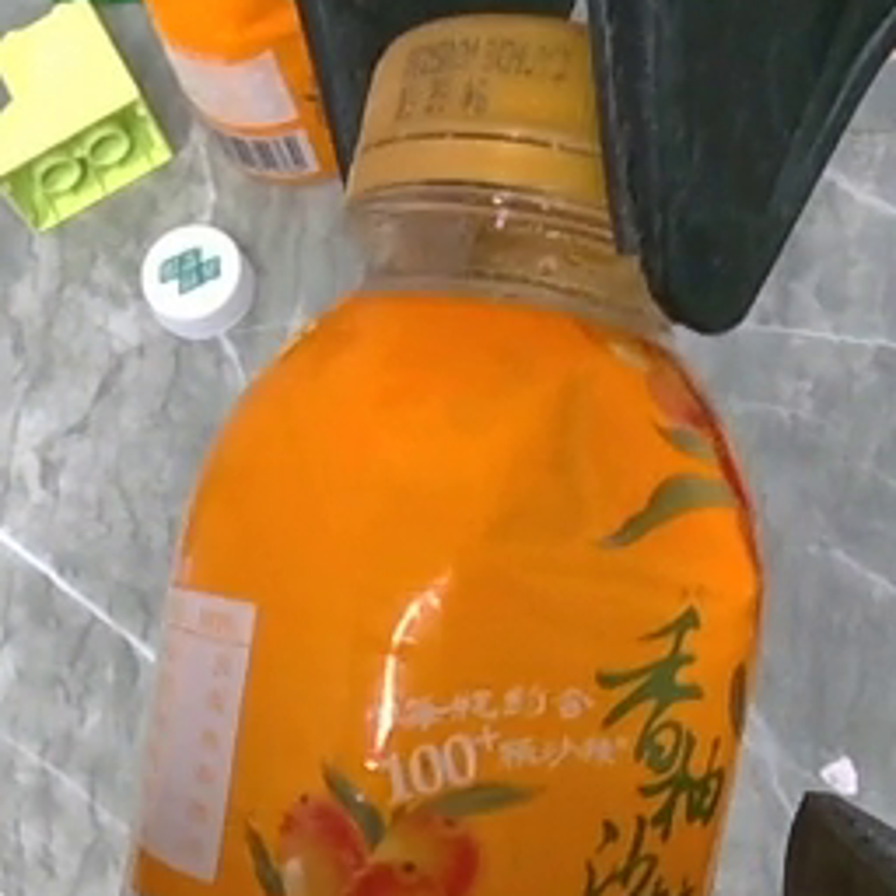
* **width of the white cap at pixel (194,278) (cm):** 3.2
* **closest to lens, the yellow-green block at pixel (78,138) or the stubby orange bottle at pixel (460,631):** stubby orange bottle
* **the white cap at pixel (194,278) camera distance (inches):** 15.0
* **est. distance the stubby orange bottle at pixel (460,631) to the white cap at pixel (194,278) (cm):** 29.6
